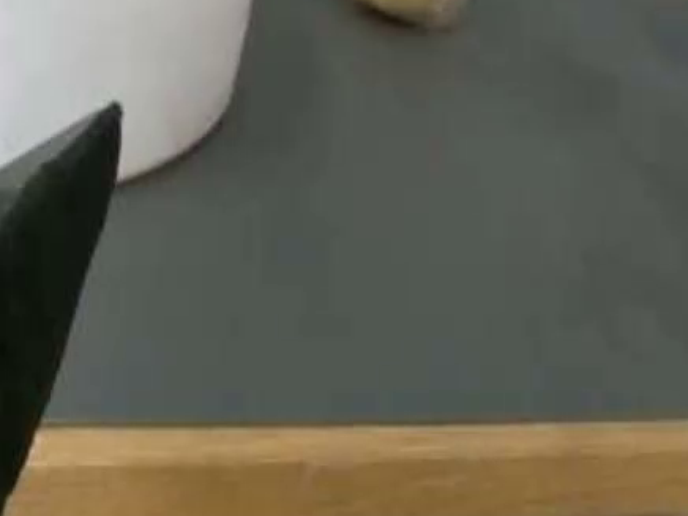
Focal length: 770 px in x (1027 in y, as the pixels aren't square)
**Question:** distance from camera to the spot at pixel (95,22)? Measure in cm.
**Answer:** 25.7 cm

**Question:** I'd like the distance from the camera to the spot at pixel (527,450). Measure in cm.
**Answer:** 25.1 cm

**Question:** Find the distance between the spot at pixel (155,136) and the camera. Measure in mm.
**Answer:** 302 mm

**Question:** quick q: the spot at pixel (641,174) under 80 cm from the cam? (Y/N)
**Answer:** Y

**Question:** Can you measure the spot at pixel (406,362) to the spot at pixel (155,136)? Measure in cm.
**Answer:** 12.2 cm

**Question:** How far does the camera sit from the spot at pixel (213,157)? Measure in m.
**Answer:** 0.328 m

